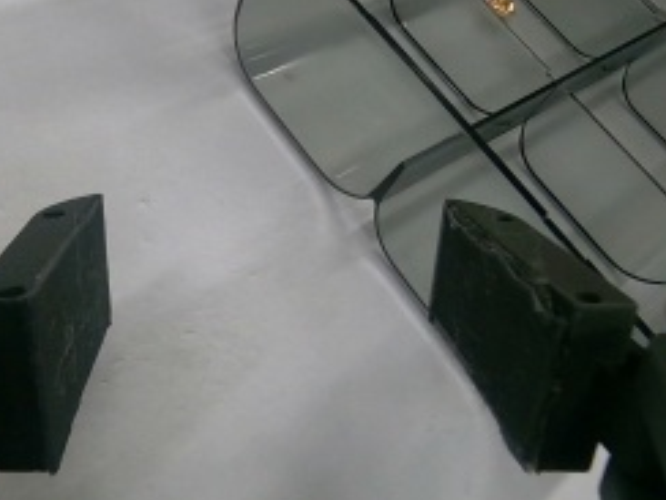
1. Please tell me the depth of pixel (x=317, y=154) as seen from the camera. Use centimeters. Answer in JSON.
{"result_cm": 15.3}
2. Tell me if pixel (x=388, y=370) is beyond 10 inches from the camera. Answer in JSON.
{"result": false}
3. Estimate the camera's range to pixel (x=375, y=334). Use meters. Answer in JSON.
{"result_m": 0.139}
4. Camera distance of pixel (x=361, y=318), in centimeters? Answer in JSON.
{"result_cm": 13.9}
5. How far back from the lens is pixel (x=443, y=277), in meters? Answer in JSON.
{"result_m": 0.109}
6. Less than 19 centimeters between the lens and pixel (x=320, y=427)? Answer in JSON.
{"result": true}
